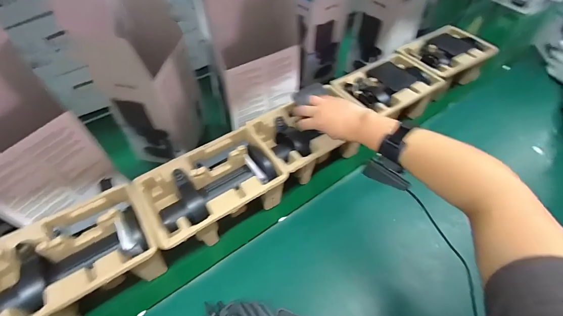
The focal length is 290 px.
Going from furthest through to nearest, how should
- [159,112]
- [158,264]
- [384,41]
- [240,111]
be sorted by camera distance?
[384,41] > [240,111] > [159,112] > [158,264]

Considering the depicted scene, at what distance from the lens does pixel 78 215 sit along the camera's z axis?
44.8cm

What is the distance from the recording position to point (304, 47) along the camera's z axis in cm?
71.9

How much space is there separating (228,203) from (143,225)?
132mm

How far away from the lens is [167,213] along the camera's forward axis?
48.1cm

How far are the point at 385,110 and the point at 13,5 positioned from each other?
74.3 centimetres

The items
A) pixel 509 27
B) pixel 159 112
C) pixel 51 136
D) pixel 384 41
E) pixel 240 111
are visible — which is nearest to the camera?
pixel 51 136

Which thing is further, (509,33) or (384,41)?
(509,33)

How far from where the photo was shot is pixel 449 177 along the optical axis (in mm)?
355

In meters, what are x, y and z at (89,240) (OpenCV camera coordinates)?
(-0.307, 0.131, 0.457)

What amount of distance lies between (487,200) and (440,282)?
223mm

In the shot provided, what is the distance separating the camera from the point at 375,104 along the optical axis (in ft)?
2.00

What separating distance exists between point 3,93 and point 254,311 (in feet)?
1.58

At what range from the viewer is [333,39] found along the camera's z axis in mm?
734

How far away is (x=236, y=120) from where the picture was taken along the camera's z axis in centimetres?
58.6

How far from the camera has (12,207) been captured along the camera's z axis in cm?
39.5

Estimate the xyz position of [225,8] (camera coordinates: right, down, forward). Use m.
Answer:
(-0.140, -0.375, 0.717)

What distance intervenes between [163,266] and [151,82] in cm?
30.9

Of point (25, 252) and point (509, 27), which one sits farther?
point (509, 27)

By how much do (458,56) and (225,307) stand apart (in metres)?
0.78

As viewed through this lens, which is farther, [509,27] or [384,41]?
[509,27]

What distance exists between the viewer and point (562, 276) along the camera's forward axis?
0.749ft

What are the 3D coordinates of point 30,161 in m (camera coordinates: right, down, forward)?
(-0.339, 0.004, 0.385)
